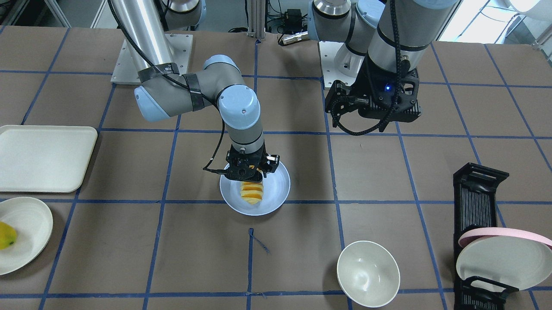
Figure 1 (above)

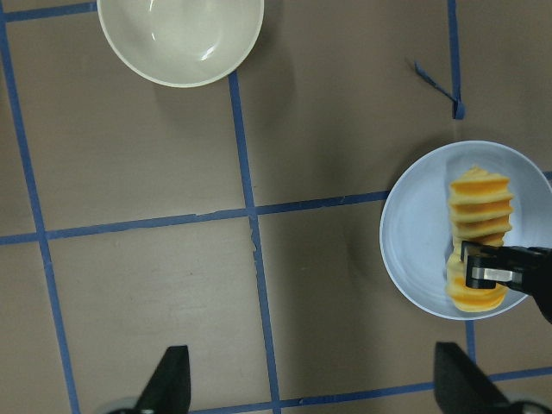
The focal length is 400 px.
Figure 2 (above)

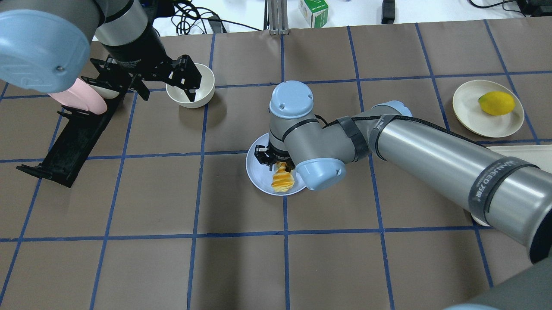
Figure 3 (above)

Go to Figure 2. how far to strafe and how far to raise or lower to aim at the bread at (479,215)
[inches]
7.6 to the right; 0.8 up
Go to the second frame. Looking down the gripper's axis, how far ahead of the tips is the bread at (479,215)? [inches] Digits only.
10.1
